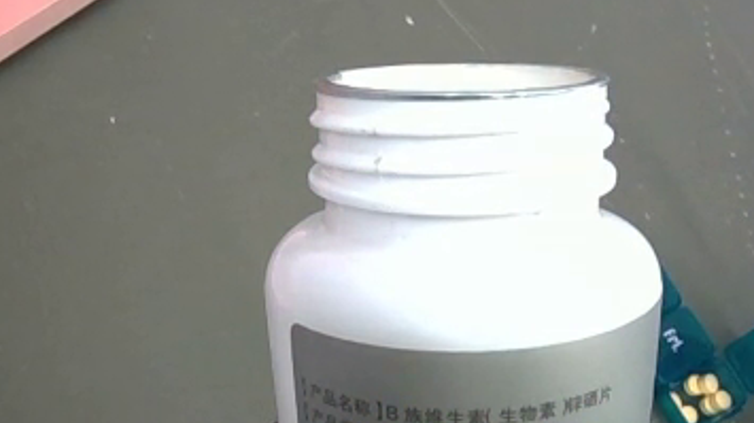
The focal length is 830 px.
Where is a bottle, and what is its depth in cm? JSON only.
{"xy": [461, 311], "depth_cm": 8.7}
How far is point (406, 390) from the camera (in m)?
0.09
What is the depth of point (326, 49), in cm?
44.2
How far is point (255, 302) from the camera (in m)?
0.38
